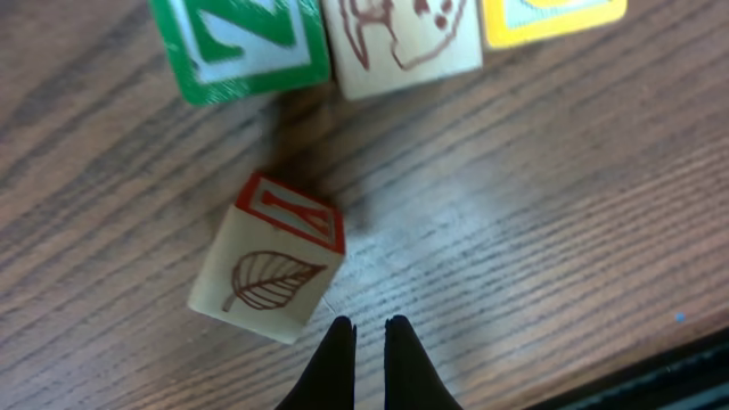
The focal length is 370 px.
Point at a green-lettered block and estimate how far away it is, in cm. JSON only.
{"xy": [244, 44], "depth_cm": 7.0}
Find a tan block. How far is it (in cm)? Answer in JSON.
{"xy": [275, 257], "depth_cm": 8.7}
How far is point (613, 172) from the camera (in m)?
0.122
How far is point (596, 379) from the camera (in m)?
0.158
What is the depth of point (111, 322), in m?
0.124
